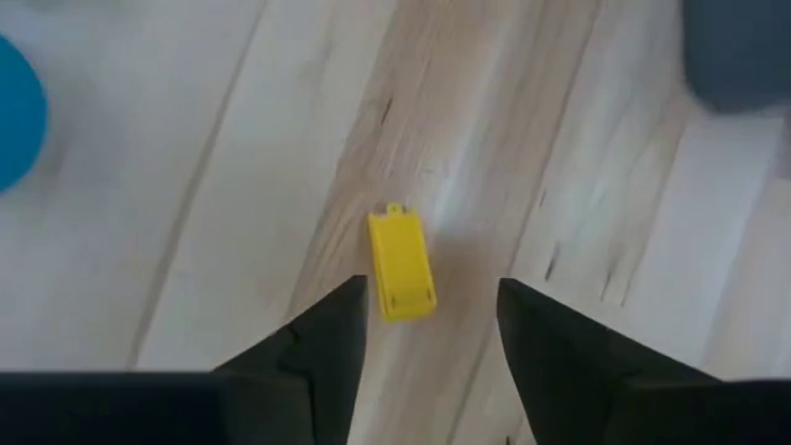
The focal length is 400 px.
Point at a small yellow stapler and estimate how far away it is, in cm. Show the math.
Location: (401, 262)
Opposite edges: (374, 266), (427, 258)
Span in the image = √((427 - 374)² + (266 - 258)²) = 54 px
Real span ≈ 1.8 cm
Depth = focal length × real span / span in the image = 400 × 1.8 / 54 = 13.3 cm
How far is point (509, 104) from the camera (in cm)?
15.8
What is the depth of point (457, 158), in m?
0.16
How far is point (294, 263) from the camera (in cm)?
14.8
